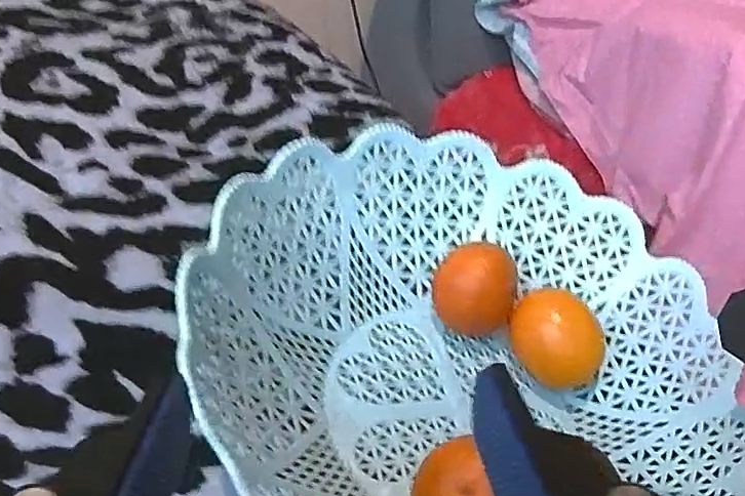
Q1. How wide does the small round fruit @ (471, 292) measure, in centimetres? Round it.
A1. Just about 3 cm.

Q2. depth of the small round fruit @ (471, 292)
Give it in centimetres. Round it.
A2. Approximately 25 cm.

